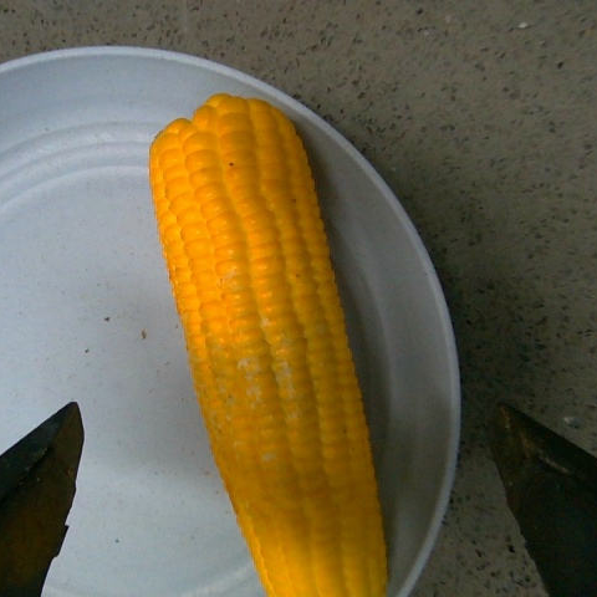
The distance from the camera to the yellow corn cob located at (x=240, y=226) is 5.0 inches.
